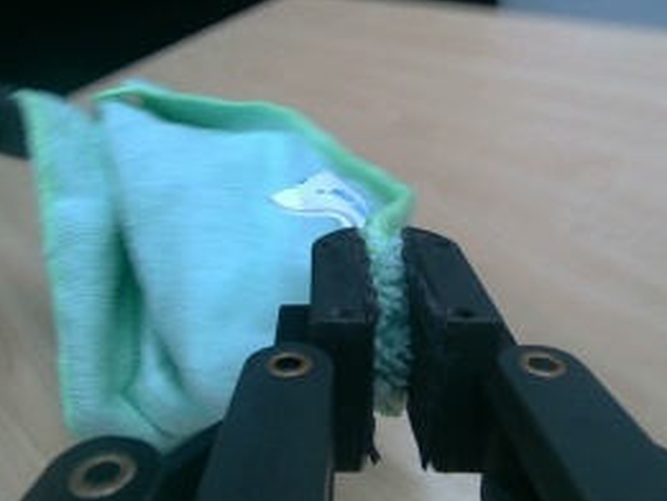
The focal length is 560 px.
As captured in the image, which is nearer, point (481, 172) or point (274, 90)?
point (481, 172)

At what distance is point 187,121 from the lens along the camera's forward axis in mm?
202

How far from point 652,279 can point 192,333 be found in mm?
214

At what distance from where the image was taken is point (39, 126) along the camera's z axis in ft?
0.652

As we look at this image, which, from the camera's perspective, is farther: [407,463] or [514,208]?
[514,208]

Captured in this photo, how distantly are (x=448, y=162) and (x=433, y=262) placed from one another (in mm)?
269

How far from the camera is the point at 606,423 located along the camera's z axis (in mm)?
62

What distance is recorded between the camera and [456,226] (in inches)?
12.10

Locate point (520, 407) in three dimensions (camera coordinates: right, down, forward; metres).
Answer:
(0.023, 0.019, 0.068)

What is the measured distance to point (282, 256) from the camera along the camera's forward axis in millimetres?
155

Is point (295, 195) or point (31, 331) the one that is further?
point (31, 331)

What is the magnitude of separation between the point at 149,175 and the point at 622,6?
1.874 m

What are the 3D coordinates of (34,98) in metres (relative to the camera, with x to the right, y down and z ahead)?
(-0.112, -0.057, 0.206)

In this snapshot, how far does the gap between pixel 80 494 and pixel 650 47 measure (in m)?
0.497

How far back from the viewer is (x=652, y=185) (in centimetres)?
30.5

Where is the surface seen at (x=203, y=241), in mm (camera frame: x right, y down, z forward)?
(-39, -3, 168)

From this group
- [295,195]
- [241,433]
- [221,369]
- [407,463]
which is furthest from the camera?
[407,463]

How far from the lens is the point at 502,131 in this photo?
1.217 feet

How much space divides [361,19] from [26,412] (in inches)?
19.07

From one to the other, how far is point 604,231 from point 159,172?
0.726 feet

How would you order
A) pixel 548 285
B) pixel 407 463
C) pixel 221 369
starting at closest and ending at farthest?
1. pixel 221 369
2. pixel 407 463
3. pixel 548 285

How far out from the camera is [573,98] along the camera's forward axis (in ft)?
1.279

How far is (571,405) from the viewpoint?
6.6 centimetres
